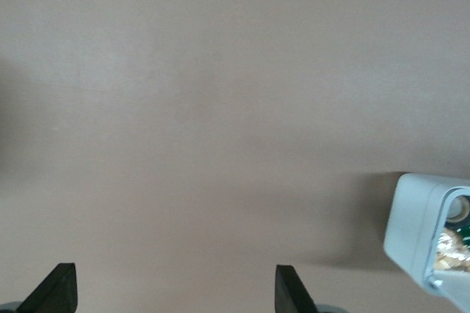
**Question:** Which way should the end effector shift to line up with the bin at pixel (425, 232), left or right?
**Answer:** right

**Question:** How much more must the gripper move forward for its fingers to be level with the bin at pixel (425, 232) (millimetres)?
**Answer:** 278

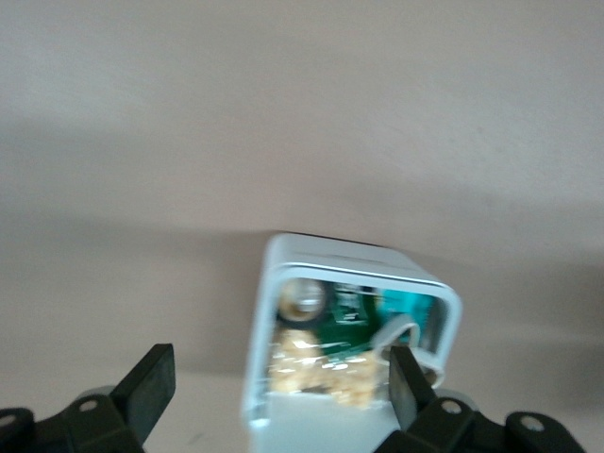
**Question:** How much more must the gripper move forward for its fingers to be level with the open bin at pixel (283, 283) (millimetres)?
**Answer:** 99

